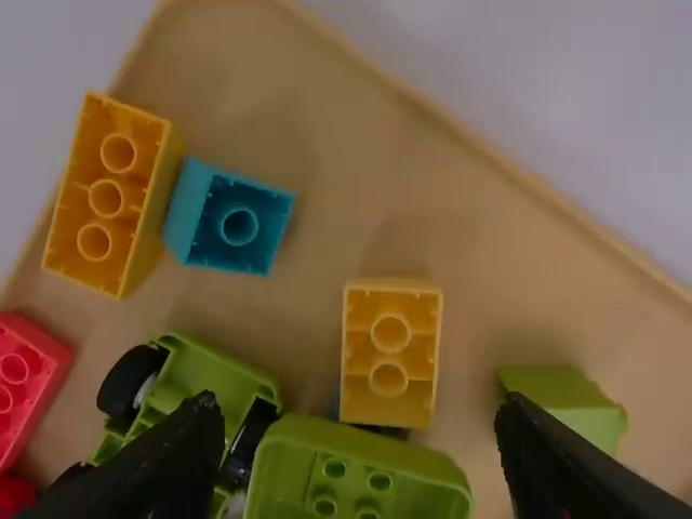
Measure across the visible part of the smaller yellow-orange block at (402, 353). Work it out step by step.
Real size ≈ 3.2 cm
Endpoints: (342, 349), (437, 356)
Size in pixels = √((437 - 342)² + (356 - 349)²) = 95 px
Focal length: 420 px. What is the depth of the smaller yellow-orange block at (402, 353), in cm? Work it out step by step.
Depth = focal length × real size / size in pixels = 420 × 3.2 / 95 = 14.1 cm
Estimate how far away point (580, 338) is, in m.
0.156
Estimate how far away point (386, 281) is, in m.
0.148
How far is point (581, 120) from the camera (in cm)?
14.8
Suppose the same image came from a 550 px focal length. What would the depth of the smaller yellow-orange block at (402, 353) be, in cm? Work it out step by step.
Depth = focal length × real size / size in pixels = 550 × 3.2 / 95 = 18.5 cm
